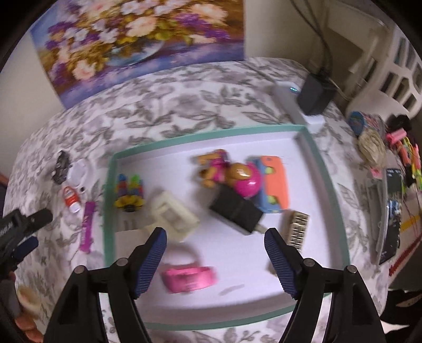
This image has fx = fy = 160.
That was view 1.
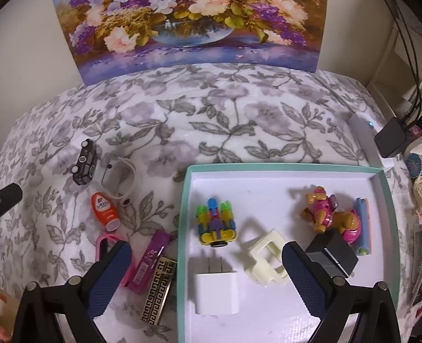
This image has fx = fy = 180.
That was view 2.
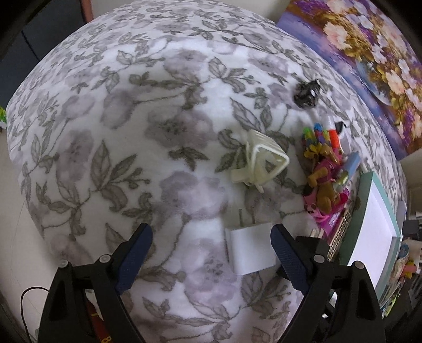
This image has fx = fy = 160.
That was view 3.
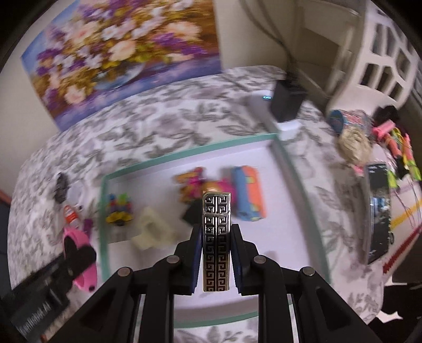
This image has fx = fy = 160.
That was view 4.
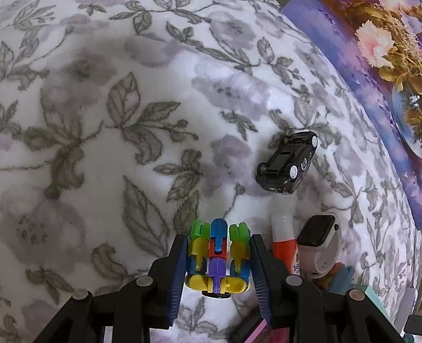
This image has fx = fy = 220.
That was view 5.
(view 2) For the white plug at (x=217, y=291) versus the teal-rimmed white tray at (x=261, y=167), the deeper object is the teal-rimmed white tray.
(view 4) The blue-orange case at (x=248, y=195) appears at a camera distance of 192 millimeters.
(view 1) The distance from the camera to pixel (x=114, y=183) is 200 millimeters.
